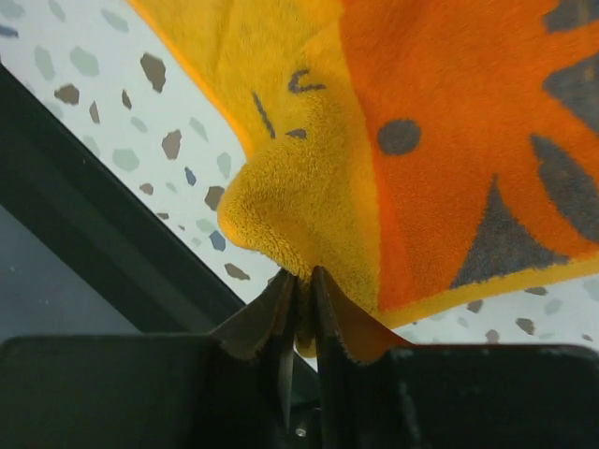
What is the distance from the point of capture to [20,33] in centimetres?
21.2

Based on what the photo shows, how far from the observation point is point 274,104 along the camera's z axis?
0.585 ft

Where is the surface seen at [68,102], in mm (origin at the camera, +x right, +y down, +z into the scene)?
(-148, -80, 227)

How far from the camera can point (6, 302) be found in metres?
0.376

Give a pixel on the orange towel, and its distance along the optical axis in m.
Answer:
[421,93], 0.159 m

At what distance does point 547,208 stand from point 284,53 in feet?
0.451

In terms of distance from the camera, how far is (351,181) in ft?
0.550

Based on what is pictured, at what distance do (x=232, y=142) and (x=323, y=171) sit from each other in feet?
0.250

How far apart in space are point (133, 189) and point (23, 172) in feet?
0.309

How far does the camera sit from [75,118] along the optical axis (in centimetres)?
23.1

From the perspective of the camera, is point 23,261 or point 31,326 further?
point 31,326

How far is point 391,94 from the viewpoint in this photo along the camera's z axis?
16.2 centimetres

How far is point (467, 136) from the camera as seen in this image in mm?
161

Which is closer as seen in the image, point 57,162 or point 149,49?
point 149,49

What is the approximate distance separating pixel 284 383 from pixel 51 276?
31.3 centimetres

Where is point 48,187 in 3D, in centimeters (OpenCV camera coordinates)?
(-19.0, -3.1, 26.7)

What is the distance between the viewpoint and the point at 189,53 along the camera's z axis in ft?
0.598

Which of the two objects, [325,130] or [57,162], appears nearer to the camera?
[325,130]
